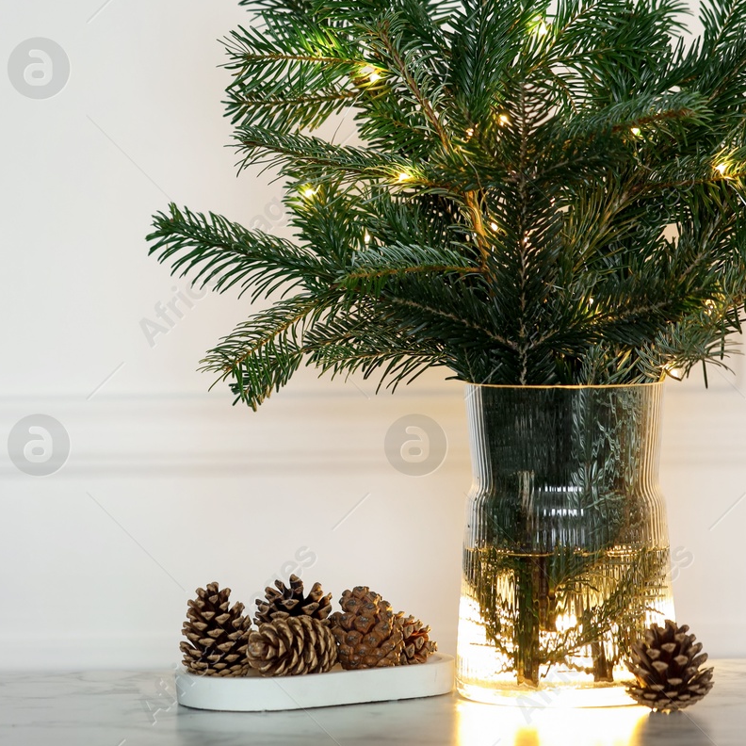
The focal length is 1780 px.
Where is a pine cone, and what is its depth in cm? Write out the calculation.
Pixel: (669, 669)
Opposite edges: (667, 622), (672, 711)
Size in the image = √((672 - 667)² + (711 - 622)²) = 89 px
Real size ≈ 5.5 cm
Depth = focal length × real size / size in the image = 1780 × 5.5 / 89 = 110.0 cm
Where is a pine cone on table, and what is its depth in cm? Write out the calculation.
Pixel: (292, 647)
Opposite edges: (245, 652), (337, 644)
Size in the image = √((337 - 245)² + (652 - 644)²) = 92 px
Real size ≈ 6.0 cm
Depth = focal length × real size / size in the image = 1780 × 6.0 / 92 = 116.1 cm
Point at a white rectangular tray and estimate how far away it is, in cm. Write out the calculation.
Pixel: (315, 689)
Opposite edges: (175, 697), (450, 679)
Size in the image = √((450 - 175)² + (697 - 679)²) = 276 px
Real size ≈ 17.8 cm
Depth = focal length × real size / size in the image = 1780 × 17.8 / 276 = 114.8 cm
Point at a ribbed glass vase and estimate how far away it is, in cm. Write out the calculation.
Pixel: (561, 543)
Opposite edges: (543, 706), (576, 387)
Size in the image = √((576 - 543)² + (706 - 387)²) = 321 px
Real size ≈ 20.0 cm
Depth = focal length × real size / size in the image = 1780 × 20.0 / 321 = 110.9 cm
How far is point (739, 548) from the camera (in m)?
1.391
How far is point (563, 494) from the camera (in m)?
1.107
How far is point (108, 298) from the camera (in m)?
1.393
